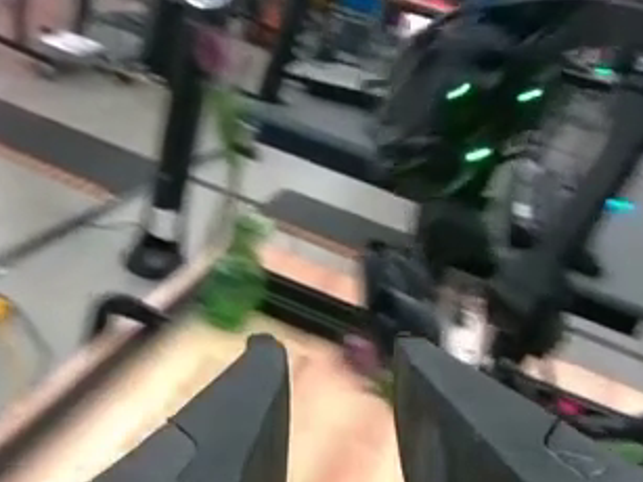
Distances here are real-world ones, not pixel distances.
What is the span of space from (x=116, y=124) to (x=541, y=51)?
3527 millimetres

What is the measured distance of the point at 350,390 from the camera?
751mm

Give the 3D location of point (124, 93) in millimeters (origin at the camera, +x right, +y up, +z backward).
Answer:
(-1266, 944, -4279)

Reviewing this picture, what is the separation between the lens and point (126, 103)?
4.128m

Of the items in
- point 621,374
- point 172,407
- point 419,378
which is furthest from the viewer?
point 621,374

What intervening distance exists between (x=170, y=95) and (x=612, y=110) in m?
1.759

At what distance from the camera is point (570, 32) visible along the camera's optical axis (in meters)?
0.522

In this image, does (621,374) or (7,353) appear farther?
(621,374)

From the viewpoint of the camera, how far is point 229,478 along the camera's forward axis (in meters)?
0.062

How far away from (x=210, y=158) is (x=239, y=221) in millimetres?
3056

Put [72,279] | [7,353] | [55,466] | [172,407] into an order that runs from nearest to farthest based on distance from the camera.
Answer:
[55,466] → [172,407] → [7,353] → [72,279]

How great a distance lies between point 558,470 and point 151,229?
249.0 centimetres

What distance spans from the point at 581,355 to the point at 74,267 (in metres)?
2.014

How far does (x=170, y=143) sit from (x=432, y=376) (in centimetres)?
226.6

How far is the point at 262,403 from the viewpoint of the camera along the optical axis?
0.262 feet

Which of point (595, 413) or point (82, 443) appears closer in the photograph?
point (82, 443)

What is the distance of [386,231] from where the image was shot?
3348mm

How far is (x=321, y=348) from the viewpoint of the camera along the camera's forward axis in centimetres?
80.7

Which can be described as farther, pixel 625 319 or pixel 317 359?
pixel 625 319

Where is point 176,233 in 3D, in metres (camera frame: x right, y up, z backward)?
(-0.535, 0.026, -2.472)

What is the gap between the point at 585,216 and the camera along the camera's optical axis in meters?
0.731

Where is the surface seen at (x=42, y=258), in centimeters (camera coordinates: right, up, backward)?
(-100.0, -6.4, -237.1)

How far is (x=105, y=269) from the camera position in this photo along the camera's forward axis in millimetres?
2427
